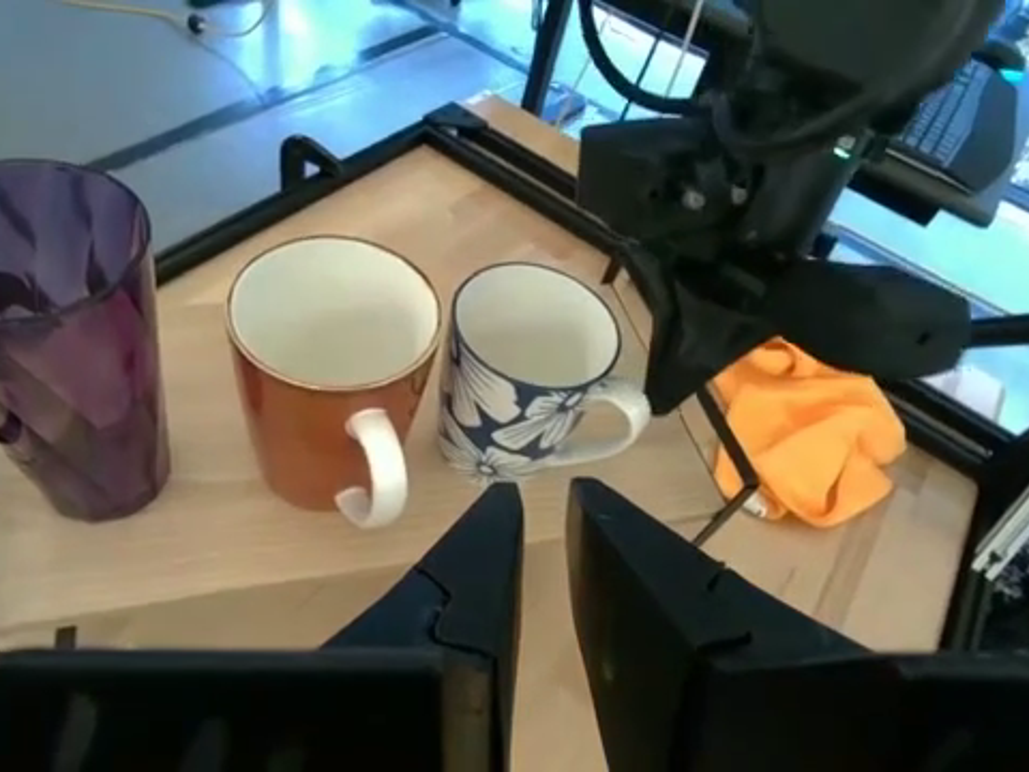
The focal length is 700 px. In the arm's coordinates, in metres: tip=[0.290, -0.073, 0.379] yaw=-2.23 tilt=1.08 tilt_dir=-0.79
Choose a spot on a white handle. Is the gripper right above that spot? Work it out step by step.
White handle: pixel (374, 507)
Where the gripper would land: below the image
Offset right in the image ≈ -0.010 m
Offset up in the image ≈ 0.092 m
Image right, in the arm's axes = (cos(yaw), sin(yaw)) = (cos(-2.23), sin(-2.23)) = (-0.612, -0.790)
Image up, in the arm's axes = (-sin(yaw), cos(yaw)) = (0.790, -0.612)
Move = offset right × image right + offset up × image up = -0.010 × (-0.612, -0.790) + 0.092 × (0.790, -0.612) = (0.079, -0.048) m
Target = tip + move = (0.290, -0.073) + (0.079, -0.048) = (0.369, -0.121) m
Distance to move = √(0.079² + (-0.048)²) = 0.092 m
Lined up (within 0.02 m)? 0.092 ≥ 0.02, so no
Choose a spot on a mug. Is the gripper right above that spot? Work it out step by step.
Mug: pixel (335, 309)
Where the gripper would land: below the image
Offset right in the image ≈ -0.037 m
Offset up in the image ≈ 0.177 m
Image right, in the arm's axes = (cos(yaw), sin(yaw)) = (cos(-2.23), sin(-2.23)) = (-0.612, -0.790)
Image up, in the arm's axes = (-sin(yaw), cos(yaw)) = (0.790, -0.612)
Move = offset right × image right + offset up × image up = -0.037 × (-0.612, -0.790) + 0.177 × (0.790, -0.612) = (0.162, -0.079) m
Target = tip + move = (0.290, -0.073) + (0.162, -0.079) = (0.452, -0.152) m
Distance to move = √(0.162² + (-0.079)²) = 0.180 m
Lined up (within 0.02 m)? 0.180 ≥ 0.02, so no
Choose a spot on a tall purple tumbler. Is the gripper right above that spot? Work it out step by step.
Tall purple tumbler: pixel (1, 249)
Where the gripper would land: below the image
Offset right in the image ≈ -0.170 m
Offset up in the image ≈ 0.163 m
Image right, in the arm's axes = (cos(yaw), sin(yaw)) = (cos(-2.23), sin(-2.23)) = (-0.612, -0.790)
Image up, in the arm's axes = (-sin(yaw), cos(yaw)) = (0.790, -0.612)
Move = offset right × image right + offset up × image up = -0.170 × (-0.612, -0.790) + 0.163 × (0.790, -0.612) = (0.233, 0.035) m
Target = tip + move = (0.290, -0.073) + (0.233, 0.035) = (0.523, -0.038) m
Distance to move = √(0.233² + 0.035²) = 0.236 m
Lined up (within 0.02 m)? 0.236 ≥ 0.02, so no
